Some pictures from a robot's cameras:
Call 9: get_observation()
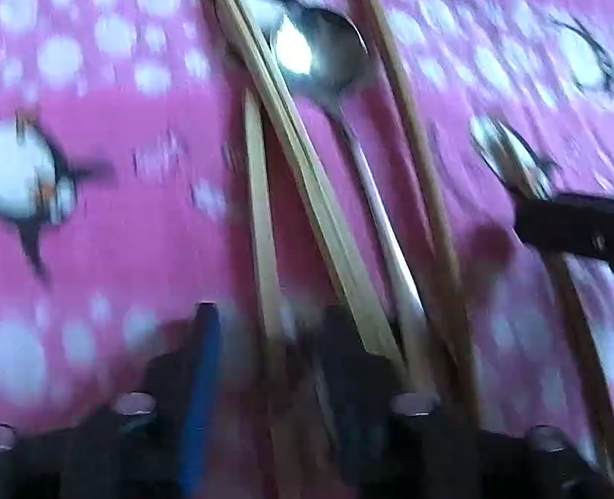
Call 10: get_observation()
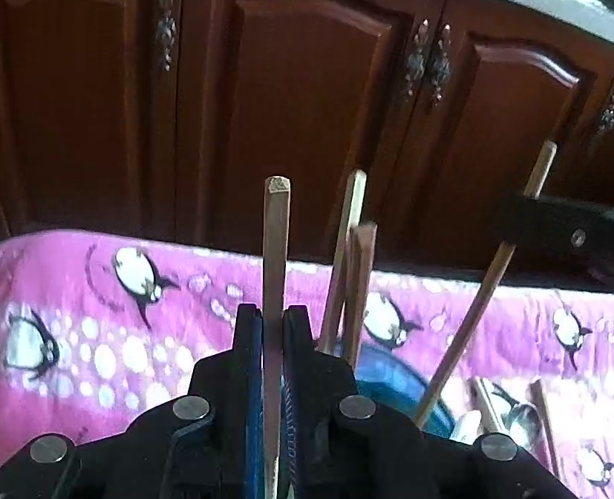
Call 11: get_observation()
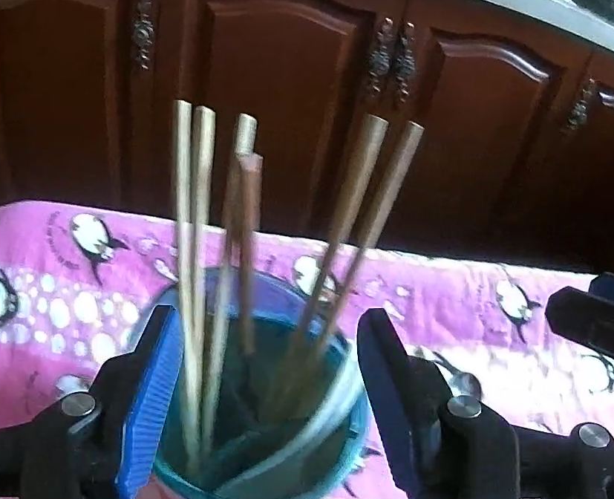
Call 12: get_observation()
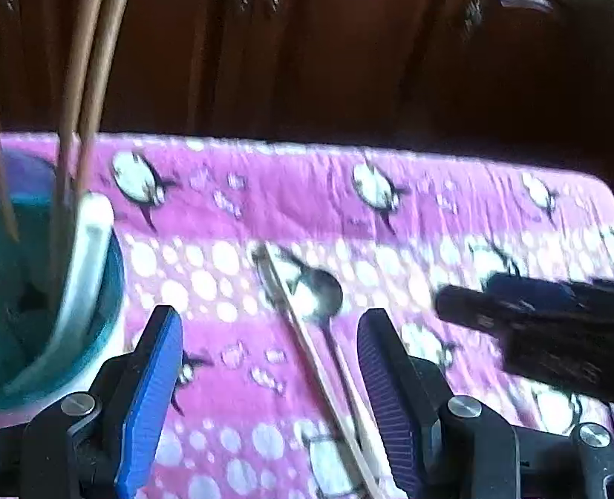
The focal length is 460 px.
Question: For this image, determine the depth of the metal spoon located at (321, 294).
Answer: 34.3 centimetres

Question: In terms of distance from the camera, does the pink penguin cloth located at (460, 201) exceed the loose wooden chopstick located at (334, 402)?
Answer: yes

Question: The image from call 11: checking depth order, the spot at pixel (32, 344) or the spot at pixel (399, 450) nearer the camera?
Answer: the spot at pixel (399, 450)

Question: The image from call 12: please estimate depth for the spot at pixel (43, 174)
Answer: 19.0 centimetres

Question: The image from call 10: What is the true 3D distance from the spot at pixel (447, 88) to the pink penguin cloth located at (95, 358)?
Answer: 67.0 centimetres

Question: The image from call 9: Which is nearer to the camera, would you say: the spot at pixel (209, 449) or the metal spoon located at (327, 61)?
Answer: the spot at pixel (209, 449)

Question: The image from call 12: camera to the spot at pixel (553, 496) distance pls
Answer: 7.2 centimetres

